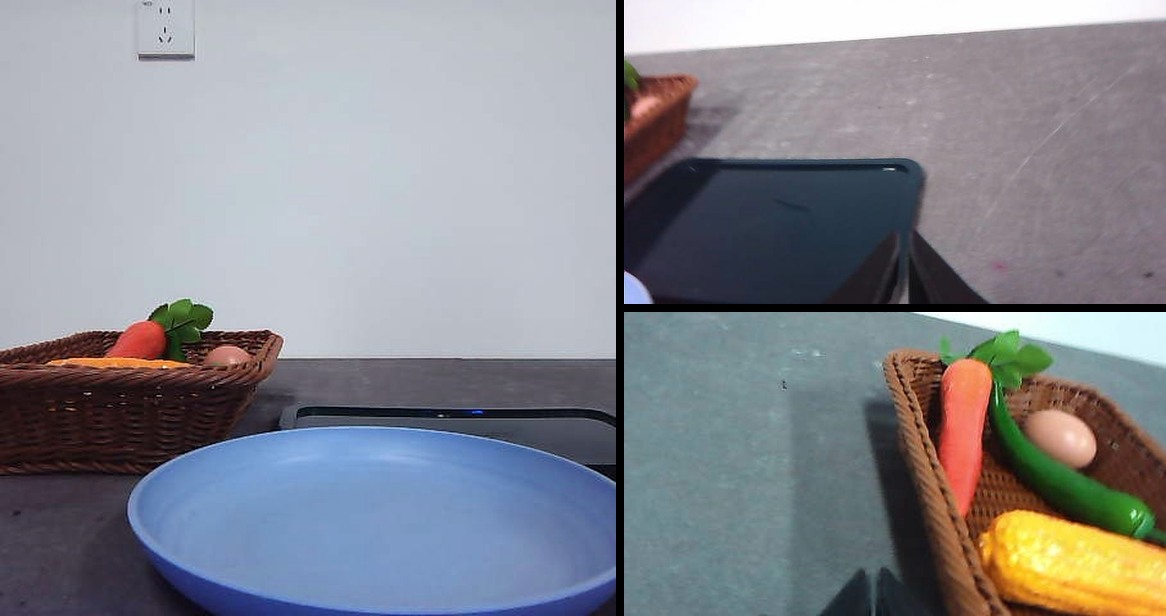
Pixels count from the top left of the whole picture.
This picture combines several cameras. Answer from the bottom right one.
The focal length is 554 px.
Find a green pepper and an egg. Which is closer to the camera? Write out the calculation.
Green pepper: at (1066, 488), depth ≈ 37.5 cm
Egg: at (1061, 438), depth ≈ 42.0 cm
Comparison: 37.5 < 42.0
Closer to the camera: green pepper
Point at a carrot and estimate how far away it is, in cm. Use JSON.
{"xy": [964, 432], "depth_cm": 36.8}
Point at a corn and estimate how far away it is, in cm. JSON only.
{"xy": [1104, 573], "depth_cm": 27.8}
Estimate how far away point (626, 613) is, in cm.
24.8
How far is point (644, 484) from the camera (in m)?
0.321
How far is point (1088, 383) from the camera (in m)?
0.680
